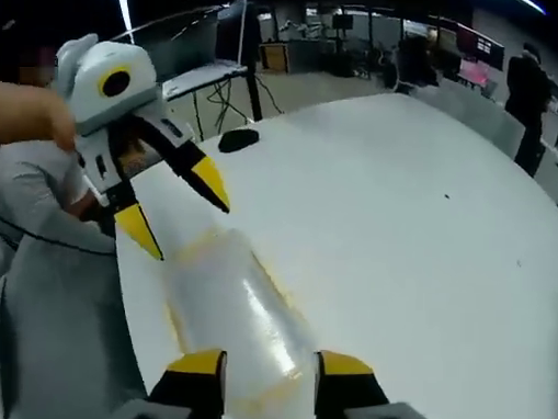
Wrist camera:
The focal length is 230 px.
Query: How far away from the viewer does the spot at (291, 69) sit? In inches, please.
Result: 161.9
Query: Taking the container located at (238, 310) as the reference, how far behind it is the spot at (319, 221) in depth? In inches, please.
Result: 3.7
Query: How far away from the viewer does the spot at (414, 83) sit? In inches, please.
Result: 73.2
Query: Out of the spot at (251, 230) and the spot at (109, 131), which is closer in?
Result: spot at (109, 131)
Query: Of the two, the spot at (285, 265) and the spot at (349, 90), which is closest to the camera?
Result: spot at (285, 265)
